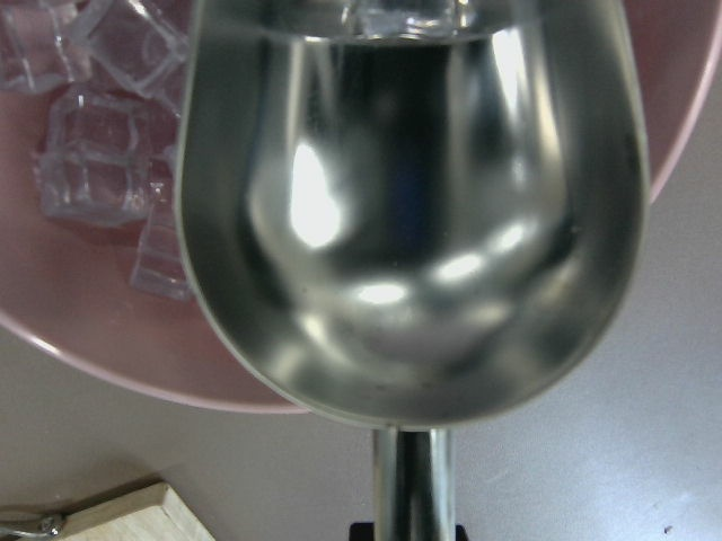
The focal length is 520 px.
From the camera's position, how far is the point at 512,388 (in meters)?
0.12

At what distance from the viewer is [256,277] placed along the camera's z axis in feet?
0.41

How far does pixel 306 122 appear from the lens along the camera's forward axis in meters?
0.13

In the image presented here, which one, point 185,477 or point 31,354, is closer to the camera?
point 31,354

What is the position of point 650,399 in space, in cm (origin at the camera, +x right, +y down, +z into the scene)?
(17.1, 7.8, 31.0)

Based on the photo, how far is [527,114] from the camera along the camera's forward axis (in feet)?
0.43

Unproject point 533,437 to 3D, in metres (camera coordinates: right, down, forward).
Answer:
(0.102, 0.101, 0.311)

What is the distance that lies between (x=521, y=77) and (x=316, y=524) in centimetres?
28.6

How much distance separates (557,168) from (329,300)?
65 millimetres

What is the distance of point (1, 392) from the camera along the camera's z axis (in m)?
0.25

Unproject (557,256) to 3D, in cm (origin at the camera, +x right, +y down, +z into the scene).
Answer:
(4.8, -0.3, 12.9)

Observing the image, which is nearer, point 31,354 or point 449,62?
point 449,62

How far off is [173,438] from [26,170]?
0.17 metres

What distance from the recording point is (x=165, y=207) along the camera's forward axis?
16.1 cm

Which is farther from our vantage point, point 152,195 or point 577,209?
point 152,195

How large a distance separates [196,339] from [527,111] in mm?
115

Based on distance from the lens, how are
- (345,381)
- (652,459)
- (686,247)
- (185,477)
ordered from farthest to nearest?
(652,459)
(185,477)
(686,247)
(345,381)

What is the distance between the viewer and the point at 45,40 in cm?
14.1

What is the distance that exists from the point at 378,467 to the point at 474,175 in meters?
0.07

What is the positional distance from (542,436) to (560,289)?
8.46 inches

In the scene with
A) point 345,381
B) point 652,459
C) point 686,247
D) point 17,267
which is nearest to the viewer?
point 345,381

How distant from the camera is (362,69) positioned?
0.13 meters

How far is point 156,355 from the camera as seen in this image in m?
0.15
